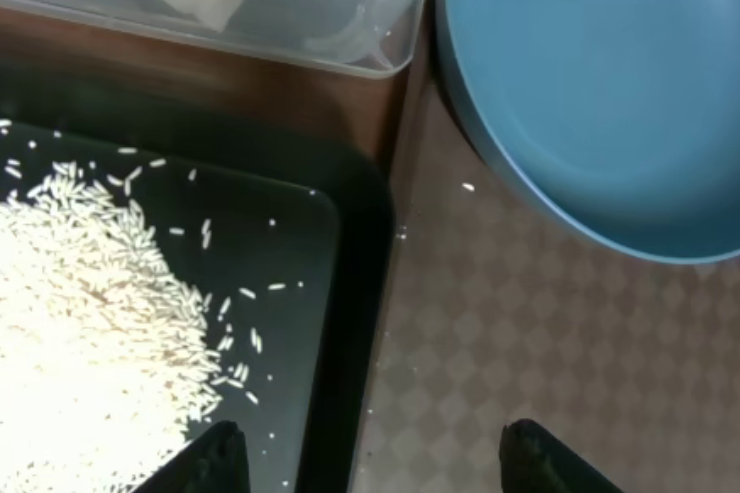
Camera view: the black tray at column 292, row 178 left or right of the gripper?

left

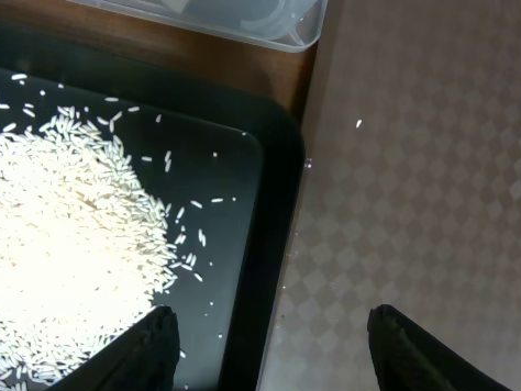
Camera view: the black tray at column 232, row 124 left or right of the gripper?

left

